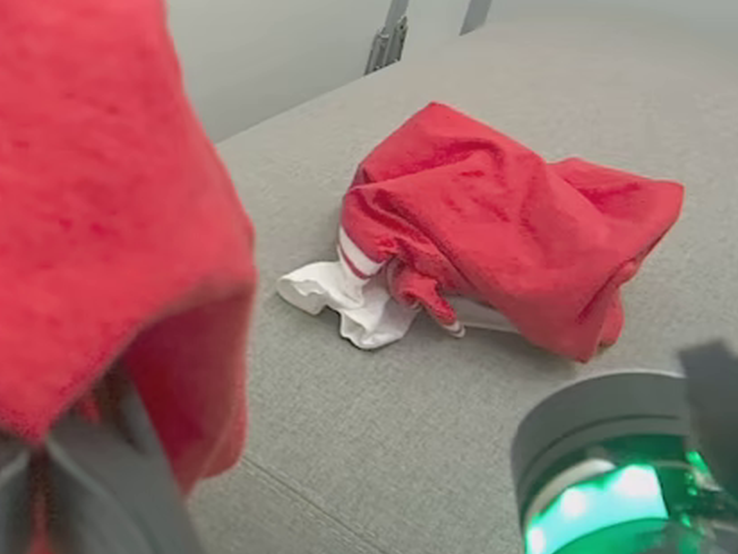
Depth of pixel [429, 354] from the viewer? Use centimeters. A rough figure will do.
51 centimeters from the camera.
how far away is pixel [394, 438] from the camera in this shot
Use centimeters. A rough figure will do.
Pixel [394, 438] sits about 46 centimeters away.
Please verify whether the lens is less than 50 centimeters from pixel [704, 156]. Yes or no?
No.
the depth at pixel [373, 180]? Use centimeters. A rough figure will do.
Roughly 55 centimeters.
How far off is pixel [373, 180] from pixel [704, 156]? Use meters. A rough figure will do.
It's about 0.37 meters.
